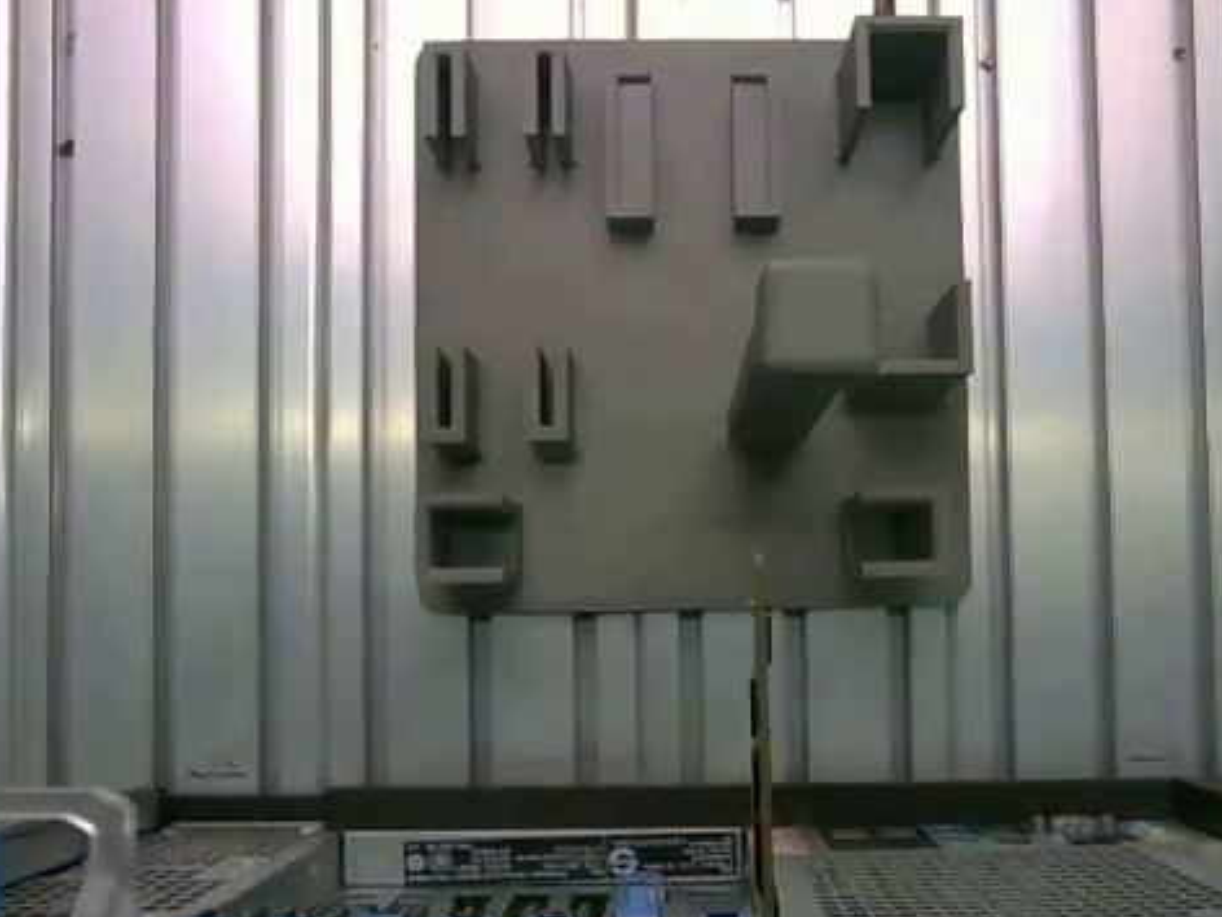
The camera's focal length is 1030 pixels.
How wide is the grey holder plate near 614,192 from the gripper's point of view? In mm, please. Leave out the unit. 201
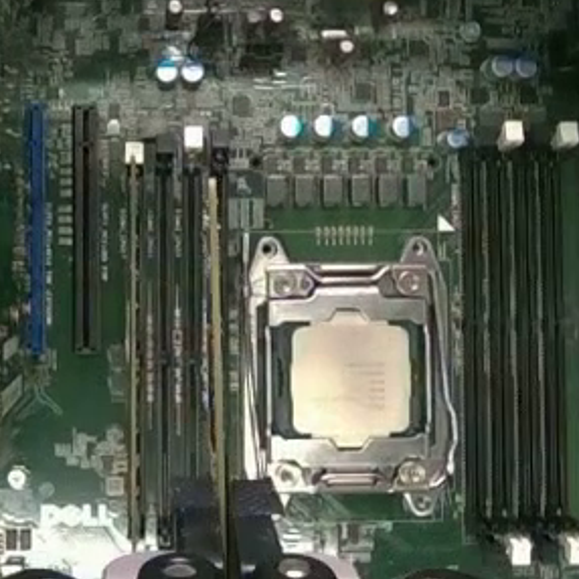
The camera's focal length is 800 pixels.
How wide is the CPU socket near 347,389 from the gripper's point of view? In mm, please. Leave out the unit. 74
